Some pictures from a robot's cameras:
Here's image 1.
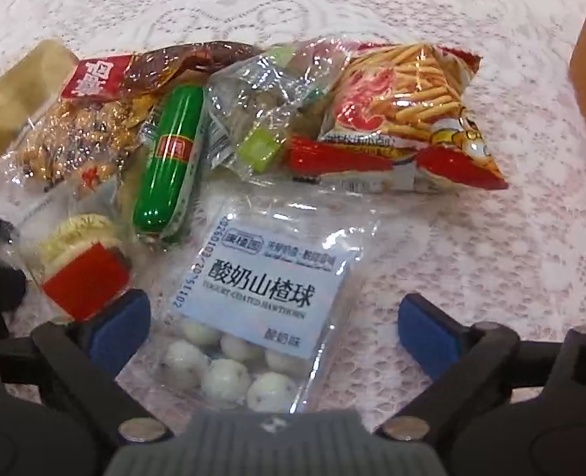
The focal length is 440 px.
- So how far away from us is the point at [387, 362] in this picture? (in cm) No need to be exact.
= 15
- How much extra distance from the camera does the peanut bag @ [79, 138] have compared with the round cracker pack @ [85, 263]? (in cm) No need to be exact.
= 4
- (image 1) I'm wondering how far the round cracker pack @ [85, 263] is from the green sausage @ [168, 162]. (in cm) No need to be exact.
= 5
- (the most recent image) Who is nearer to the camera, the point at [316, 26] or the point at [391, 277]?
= point at [391, 277]
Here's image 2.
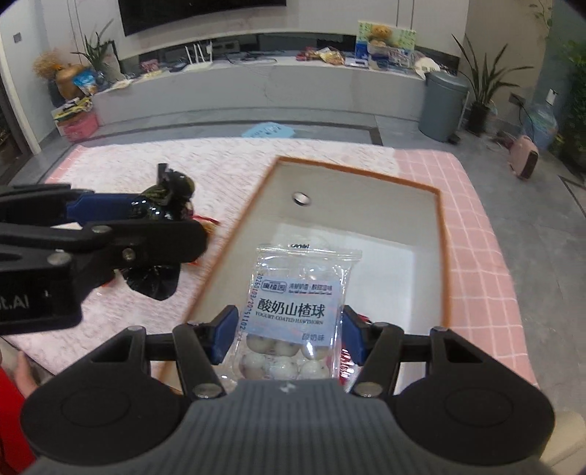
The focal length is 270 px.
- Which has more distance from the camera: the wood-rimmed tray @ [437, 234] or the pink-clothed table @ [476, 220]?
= pink-clothed table
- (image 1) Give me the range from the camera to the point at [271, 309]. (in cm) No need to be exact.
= 15
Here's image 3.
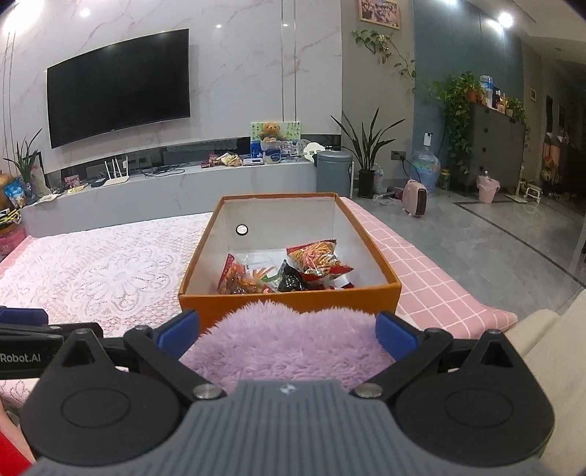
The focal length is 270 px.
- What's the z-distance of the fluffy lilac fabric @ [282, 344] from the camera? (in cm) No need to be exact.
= 13
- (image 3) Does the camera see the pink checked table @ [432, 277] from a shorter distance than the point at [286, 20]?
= Yes
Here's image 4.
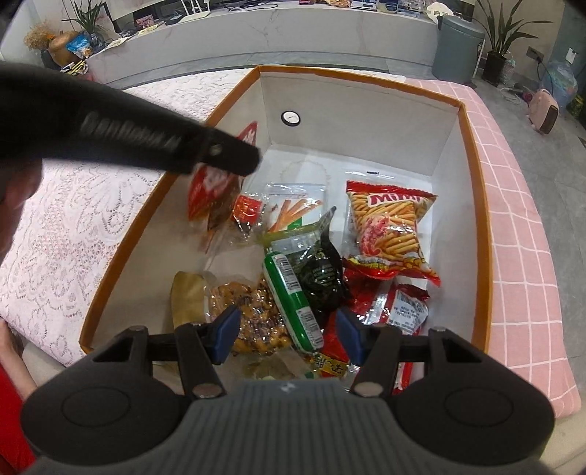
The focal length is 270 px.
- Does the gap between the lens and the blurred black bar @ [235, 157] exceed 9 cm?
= Yes
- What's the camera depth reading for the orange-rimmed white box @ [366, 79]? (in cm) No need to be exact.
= 22
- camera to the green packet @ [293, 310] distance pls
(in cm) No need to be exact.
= 20
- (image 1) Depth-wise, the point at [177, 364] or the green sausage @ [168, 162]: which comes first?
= point at [177, 364]
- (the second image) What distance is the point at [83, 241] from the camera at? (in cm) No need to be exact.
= 7
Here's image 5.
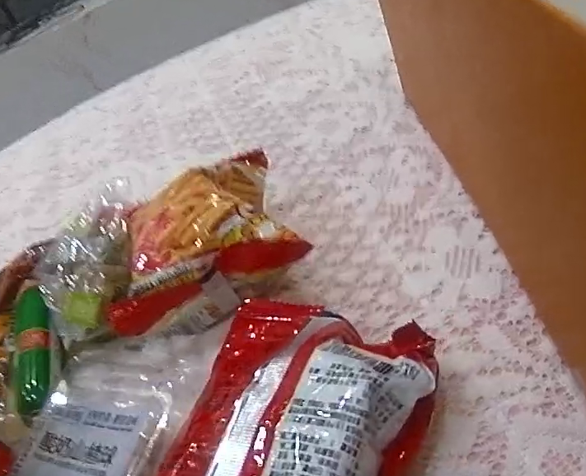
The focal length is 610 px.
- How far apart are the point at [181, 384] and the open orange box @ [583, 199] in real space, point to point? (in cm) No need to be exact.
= 16
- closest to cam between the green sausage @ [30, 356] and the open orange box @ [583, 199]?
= open orange box
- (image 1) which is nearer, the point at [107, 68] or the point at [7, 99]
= point at [7, 99]
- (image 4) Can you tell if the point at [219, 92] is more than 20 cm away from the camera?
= Yes
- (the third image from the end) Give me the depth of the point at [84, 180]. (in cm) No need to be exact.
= 174
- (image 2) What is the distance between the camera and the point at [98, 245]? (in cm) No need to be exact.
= 7
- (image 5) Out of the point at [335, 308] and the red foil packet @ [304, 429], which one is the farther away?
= point at [335, 308]
